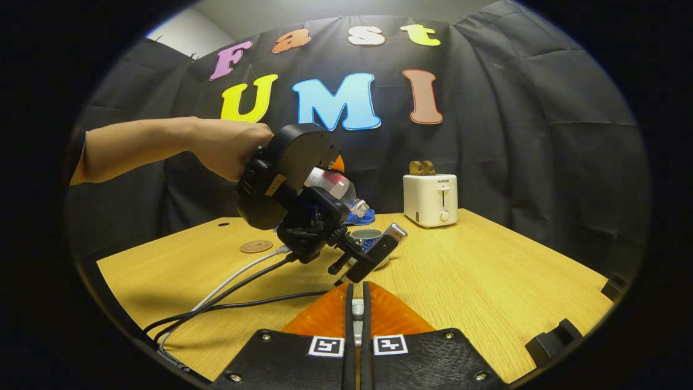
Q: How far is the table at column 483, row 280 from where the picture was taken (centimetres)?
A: Roughly 20.9 centimetres from the viewpoint.
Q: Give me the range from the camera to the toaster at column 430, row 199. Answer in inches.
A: I'd say 19.5 inches.
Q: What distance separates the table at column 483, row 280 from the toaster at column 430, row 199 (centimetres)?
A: About 31.7 centimetres.
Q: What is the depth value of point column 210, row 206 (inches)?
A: I'd estimate 32.8 inches.
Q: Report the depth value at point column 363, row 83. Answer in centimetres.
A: Around 69.2 centimetres.
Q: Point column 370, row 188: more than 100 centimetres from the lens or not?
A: Nope
